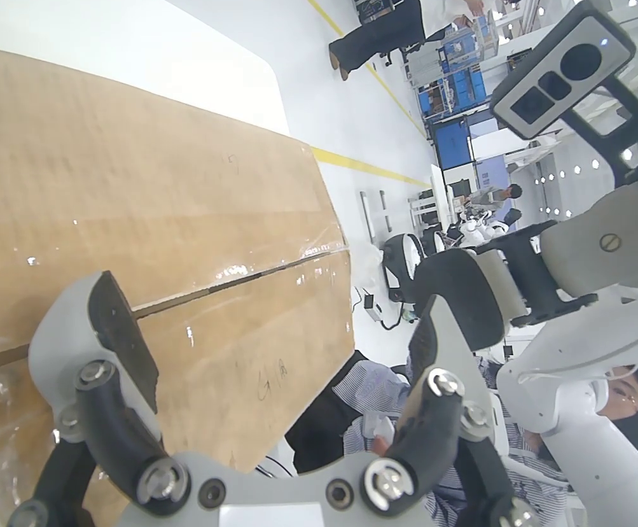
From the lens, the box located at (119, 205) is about 0.127 m away.
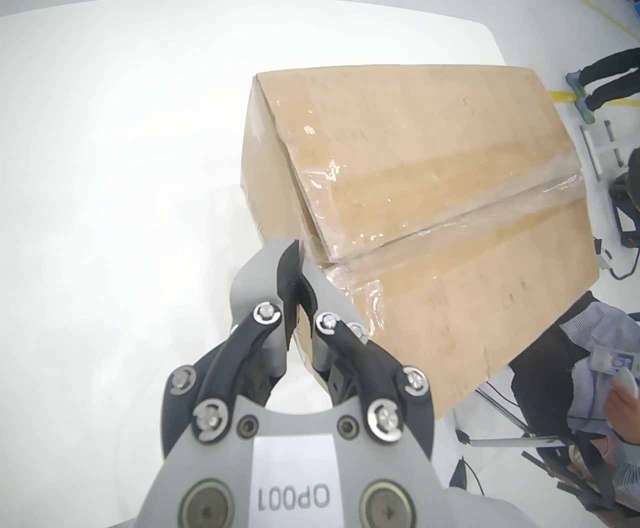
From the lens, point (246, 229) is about 0.288 m away.
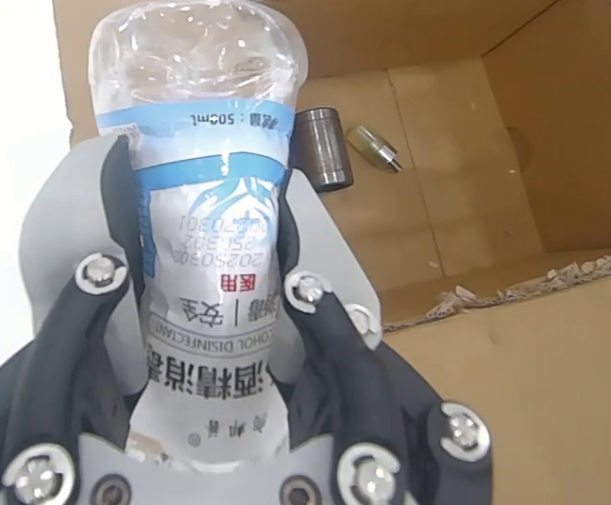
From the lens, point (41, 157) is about 0.379 m away.
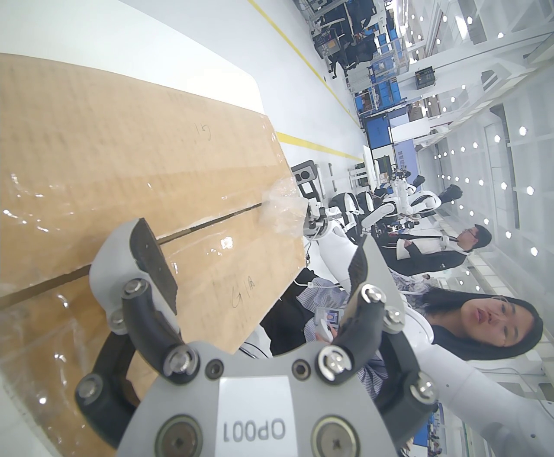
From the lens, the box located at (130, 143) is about 0.131 m away.
